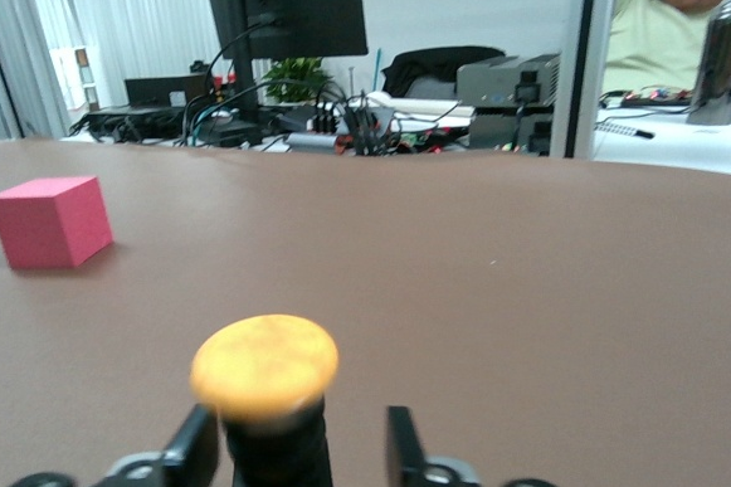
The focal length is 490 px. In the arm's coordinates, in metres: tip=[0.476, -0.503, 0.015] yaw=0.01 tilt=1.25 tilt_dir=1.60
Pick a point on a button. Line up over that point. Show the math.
Button: pixel (267, 364)
Spot straight below the gripper: (301, 447)
Gap right in the image: about -0.003 m
Gap up in the image: about -0.021 m (measured in the arm's xy plane; from this camera angle, the point appears above the landing spot)
Image right, in the arm's axes = (cos(yaw), sin(yaw)) = (cos(0.01), sin(0.01)) = (1.000, 0.010)
Image up, in the arm's axes = (-sin(yaw), cos(yaw)) = (-0.010, 1.000)
Move = gap right * image right + gap up * image up = -0.003 * (1.000, 0.010) + (-0.021) * (-0.010, 1.000) = (-0.003, -0.021) m
Goal = tip + move = (0.476, -0.503) + (-0.003, -0.021) = (0.473, -0.524) m
Distance to move = sqrt((-0.003)^2 + (-0.021)^2) = 0.021 m
Lined up before moving (within 0.02 m)? 0.021 >= 0.02, so no
